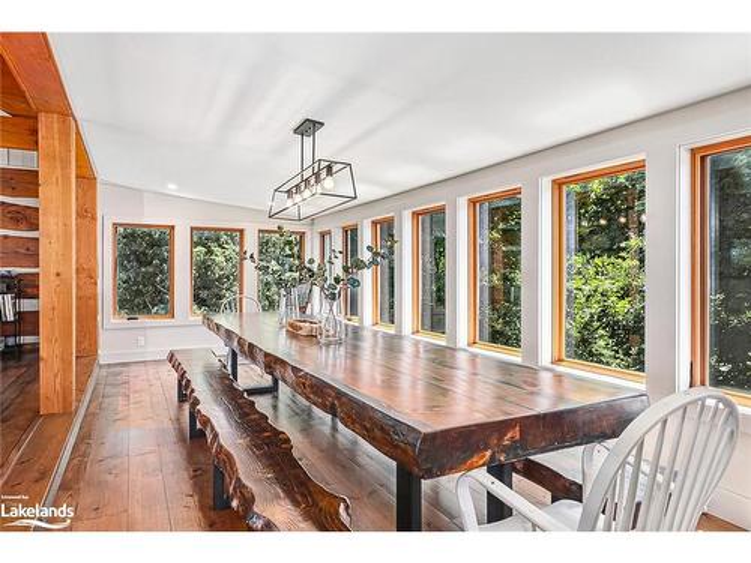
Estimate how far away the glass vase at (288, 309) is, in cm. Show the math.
Opposite edges: (283, 288), (286, 326)
Actual size ≈ 28.3 cm
Size in the image = √((286 - 283)² + (326 - 288)²) = 38 px
Focal length ≈ 470 px
Distance = focal length × actual size / size in the image = 470 × 28.3 / 38 = 350.0 cm
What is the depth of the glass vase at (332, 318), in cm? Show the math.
Opposite edges: (335, 299), (330, 344)
Actual size ≈ 26.4 cm
Size in the image = √((335 - 330)² + (344 - 299)²) = 45 px
Distance = focal length × actual size / size in the image = 470 × 26.4 / 45 = 275.7 cm
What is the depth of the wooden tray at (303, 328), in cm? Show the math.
Opposite edges: (286, 326), (320, 328)
Actual size ≈ 21.7 cm
Size in the image = √((320 - 286)² + (328 - 326)²) = 34 px
Distance = focal length × actual size / size in the image = 470 × 21.7 / 34 = 300.0 cm
